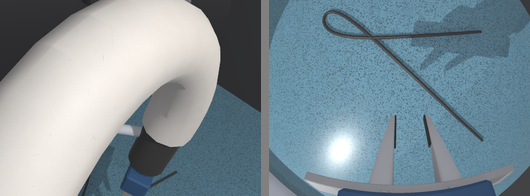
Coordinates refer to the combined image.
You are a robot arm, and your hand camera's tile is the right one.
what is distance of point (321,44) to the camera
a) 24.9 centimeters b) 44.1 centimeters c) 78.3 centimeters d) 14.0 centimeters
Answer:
d) 14.0 centimeters
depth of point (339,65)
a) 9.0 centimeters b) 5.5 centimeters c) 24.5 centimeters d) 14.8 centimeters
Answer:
d) 14.8 centimeters
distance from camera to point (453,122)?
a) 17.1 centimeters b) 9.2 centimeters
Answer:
a) 17.1 centimeters
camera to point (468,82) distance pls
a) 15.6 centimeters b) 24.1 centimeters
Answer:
a) 15.6 centimeters
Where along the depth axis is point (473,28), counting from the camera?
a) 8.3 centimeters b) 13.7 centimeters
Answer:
b) 13.7 centimeters
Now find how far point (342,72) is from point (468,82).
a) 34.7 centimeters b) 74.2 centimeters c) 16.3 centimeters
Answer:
c) 16.3 centimeters
